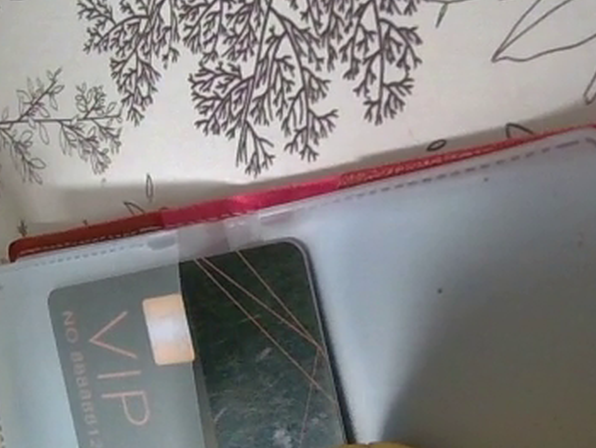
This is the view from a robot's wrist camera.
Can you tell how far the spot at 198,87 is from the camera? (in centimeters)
11.6 centimeters
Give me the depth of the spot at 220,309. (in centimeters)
10.4 centimeters
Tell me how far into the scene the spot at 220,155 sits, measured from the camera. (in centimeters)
11.5 centimeters
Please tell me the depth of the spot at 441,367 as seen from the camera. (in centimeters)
8.3 centimeters
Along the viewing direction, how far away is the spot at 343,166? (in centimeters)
9.7 centimeters
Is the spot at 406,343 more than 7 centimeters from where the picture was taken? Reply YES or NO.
YES
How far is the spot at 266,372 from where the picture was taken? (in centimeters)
10.1 centimeters
